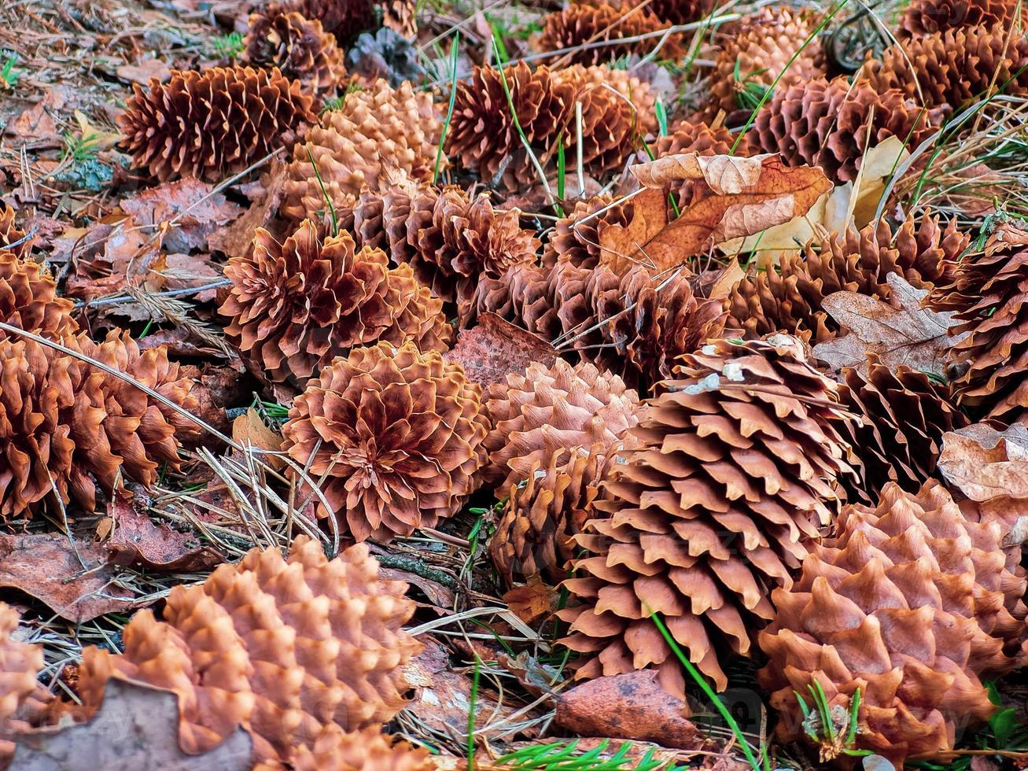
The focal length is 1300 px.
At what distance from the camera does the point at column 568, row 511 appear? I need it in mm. ~388 millimeters
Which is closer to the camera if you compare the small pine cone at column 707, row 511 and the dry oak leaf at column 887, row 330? The small pine cone
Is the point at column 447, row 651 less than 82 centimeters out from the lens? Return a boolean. True
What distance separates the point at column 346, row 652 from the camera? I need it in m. ~0.319 meters
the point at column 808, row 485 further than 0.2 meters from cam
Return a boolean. True
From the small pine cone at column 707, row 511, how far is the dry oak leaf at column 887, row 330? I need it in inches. ~4.6 inches
